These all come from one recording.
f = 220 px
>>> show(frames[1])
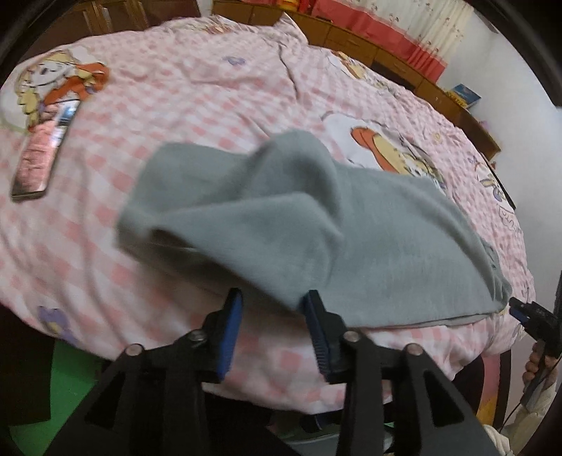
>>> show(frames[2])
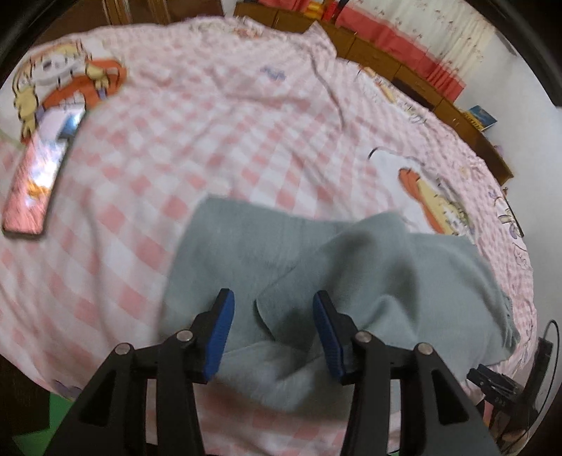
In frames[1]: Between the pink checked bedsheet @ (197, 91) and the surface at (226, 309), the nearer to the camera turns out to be the surface at (226, 309).
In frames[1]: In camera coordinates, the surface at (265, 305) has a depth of 15.1 cm.
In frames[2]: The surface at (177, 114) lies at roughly 21.4 cm from the camera.
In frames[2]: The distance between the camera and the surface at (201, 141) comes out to 19.3 cm.
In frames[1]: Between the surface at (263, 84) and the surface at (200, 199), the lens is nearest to the surface at (200, 199).
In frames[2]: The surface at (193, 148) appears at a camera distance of 18.4 cm.
